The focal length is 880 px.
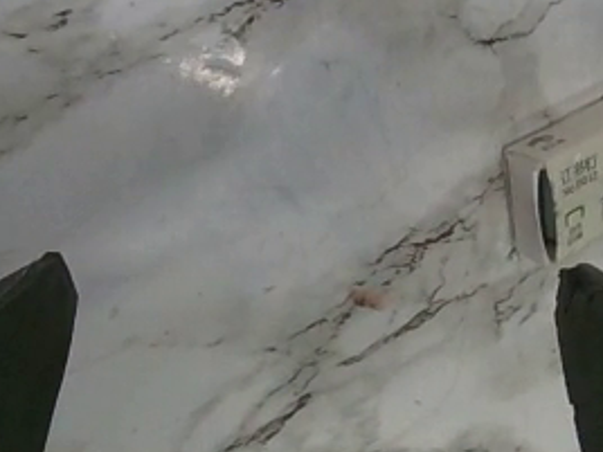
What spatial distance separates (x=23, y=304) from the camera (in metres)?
0.129

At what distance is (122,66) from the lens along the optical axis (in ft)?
0.558

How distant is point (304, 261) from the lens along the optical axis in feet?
0.680

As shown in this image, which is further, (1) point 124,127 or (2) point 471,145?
(2) point 471,145

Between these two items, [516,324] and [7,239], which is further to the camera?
[516,324]

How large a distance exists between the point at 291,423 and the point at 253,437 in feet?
0.035

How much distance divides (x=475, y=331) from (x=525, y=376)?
0.030 m

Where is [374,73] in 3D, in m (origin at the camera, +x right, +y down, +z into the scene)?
(0.017, -0.035, 0.200)

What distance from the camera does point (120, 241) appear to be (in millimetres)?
182

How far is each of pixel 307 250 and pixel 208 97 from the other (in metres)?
0.046

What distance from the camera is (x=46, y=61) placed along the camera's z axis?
0.163 meters

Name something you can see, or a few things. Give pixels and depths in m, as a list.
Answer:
- staples (601, 172): 0.223 m

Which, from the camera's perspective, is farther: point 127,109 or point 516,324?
point 516,324

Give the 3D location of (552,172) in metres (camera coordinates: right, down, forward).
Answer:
(0.062, -0.013, 0.214)

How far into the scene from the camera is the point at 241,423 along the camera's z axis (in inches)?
8.42

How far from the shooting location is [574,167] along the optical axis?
218 mm

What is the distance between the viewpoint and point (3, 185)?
0.167 meters

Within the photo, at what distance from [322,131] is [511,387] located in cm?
11.0
